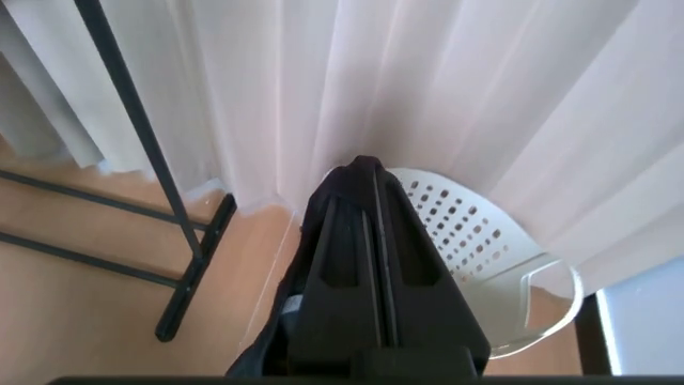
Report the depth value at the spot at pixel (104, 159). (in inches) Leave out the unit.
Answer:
39.8
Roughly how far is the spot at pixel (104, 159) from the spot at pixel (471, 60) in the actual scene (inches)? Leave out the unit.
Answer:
40.3
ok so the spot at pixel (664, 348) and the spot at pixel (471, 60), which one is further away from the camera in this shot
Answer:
spot at pixel (664, 348)
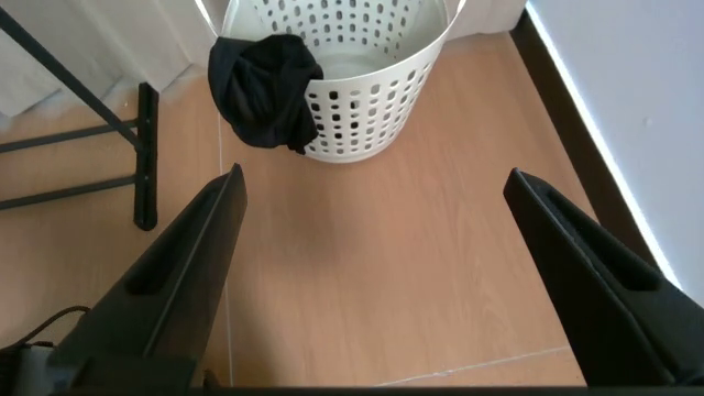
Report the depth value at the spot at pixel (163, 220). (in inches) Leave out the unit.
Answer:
32.1
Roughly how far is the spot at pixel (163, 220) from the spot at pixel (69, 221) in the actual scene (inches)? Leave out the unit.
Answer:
9.0
